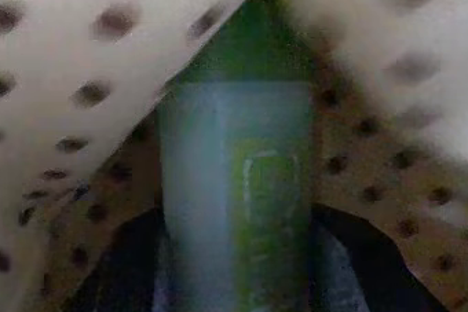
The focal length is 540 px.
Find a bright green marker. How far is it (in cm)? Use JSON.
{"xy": [242, 125], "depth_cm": 7.7}
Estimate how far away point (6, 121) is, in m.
0.069
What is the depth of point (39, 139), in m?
0.078
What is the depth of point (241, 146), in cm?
7.8
